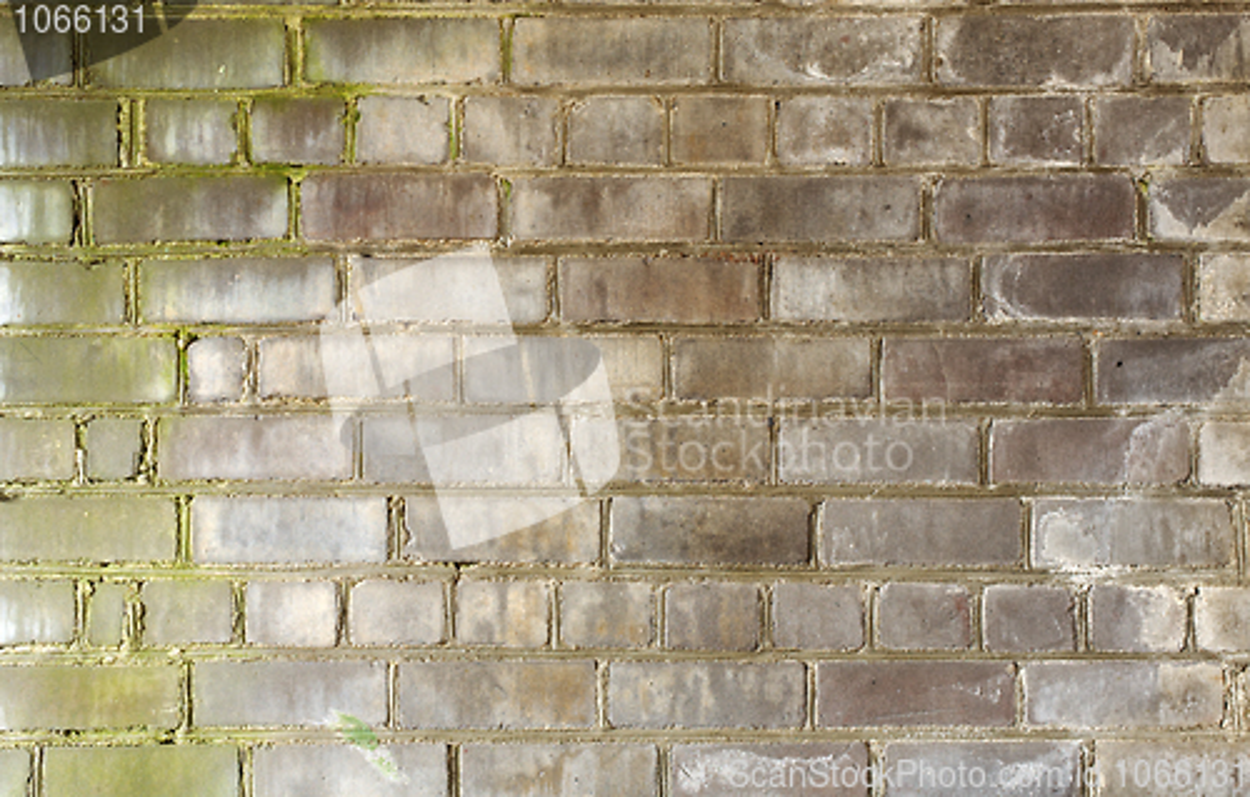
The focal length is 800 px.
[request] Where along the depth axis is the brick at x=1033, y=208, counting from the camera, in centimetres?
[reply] 88.3 cm
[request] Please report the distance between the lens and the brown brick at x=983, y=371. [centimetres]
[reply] 88.1 cm
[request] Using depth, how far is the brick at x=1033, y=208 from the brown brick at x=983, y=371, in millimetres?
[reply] 189 mm
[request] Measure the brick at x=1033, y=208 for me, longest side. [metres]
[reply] 0.219 m
